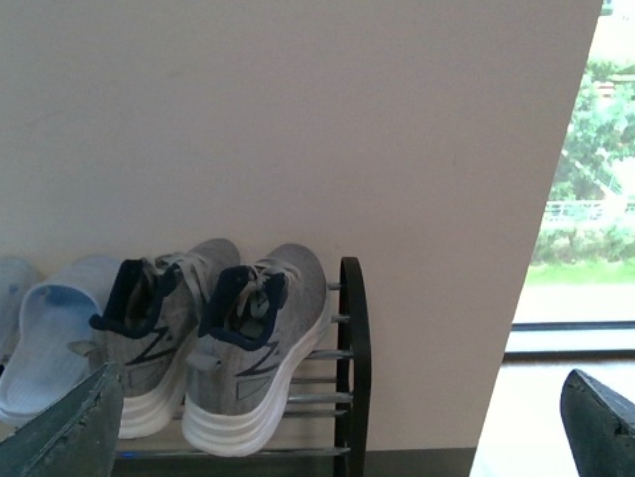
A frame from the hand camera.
Question: How far away does the point at (599, 467) sit from the point where this was shot?
A) 87 mm B) 184 mm C) 41 mm
Answer: A

Question: How far is the point at (324, 166) to the point at (308, 188)?
A) 58 mm B) 104 mm C) 33 mm D) 184 mm
Answer: C

Question: Which one is more distant from the lens: the point at (187, 327) or the point at (289, 176)?
A) the point at (187, 327) B) the point at (289, 176)
Answer: B

Question: Estimate the true distance between the point at (61, 135) and the point at (187, 327).
A) 270 mm B) 378 mm
Answer: A

Question: So how far away from us is the point at (61, 135) in this picture?
A) 582 mm B) 1010 mm
Answer: A

Question: I want to know how far the point at (243, 319) is from the camera.
A) 826 mm B) 1477 mm C) 462 mm
Answer: C

Question: Looking at this photo, what's the depth of the point at (324, 166)?
A) 408 mm B) 610 mm
Answer: B

